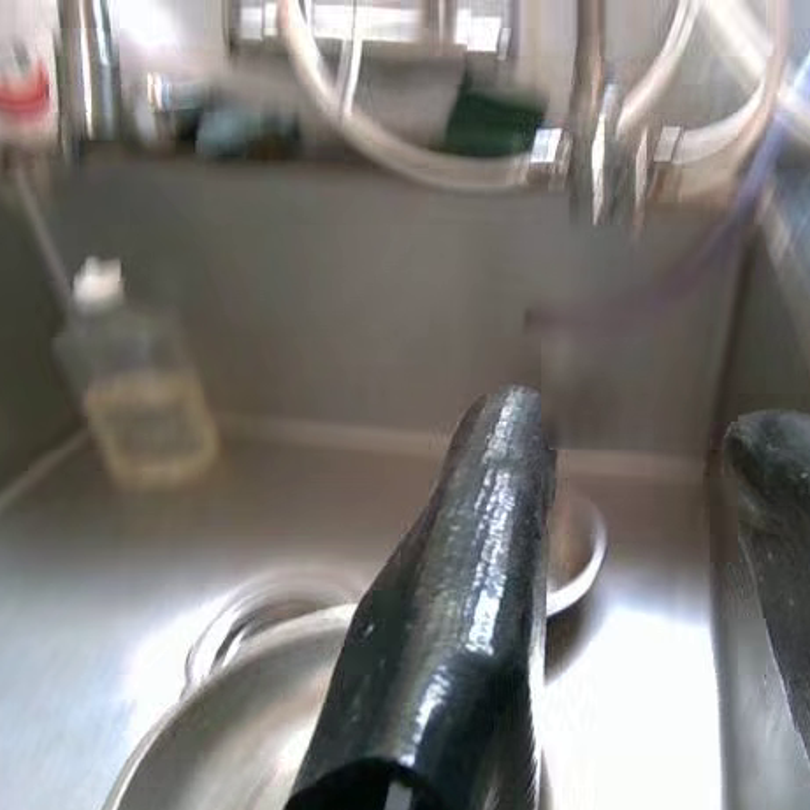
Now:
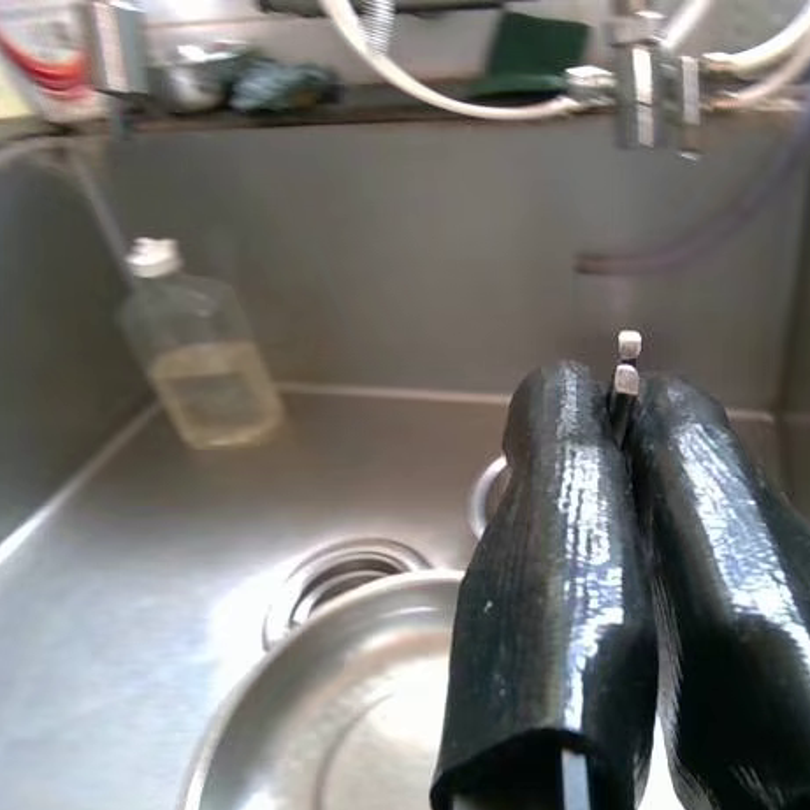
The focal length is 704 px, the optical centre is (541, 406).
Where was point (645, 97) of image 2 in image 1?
[596, 176]
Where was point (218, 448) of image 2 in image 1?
[148, 481]
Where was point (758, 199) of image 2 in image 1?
[695, 269]
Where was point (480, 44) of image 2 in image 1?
[443, 102]
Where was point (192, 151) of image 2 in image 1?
[148, 184]
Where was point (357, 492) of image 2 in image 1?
[293, 531]
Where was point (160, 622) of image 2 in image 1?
[75, 661]
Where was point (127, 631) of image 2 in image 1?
[37, 670]
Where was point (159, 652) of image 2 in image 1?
[71, 693]
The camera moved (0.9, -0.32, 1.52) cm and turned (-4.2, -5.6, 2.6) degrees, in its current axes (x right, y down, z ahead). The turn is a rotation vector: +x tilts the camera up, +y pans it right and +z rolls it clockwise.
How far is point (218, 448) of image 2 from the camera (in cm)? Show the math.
In image 1: (148, 481)
Lens distortion: small
Corrected for the turn = (148, 481) rotated by (4.2, 5.6, -2.6) degrees = (238, 442)
Shift in x = 238 − 218 = 20 px
Pixels from centre = 238 − 541 = -303 px
Depth = (focal length × move right − pixels from centre × move ahead) / shift = (704 × 0.9 − (-303) × 1.52) / 20 = (633.6 − (-460.56)) / 20 = 1094.16 / 20 = 54.7 cm
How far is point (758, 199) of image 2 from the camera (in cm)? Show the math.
In image 1: (695, 269)
Lens distortion: small
Corrected for the turn = (695, 269) rotated by (4.2, 5.6, -2.6) degrees = (764, 201)
Shift in x = 764 − 758 = 6 px, too small to triangulate
Depth ≈ 42.1 cm
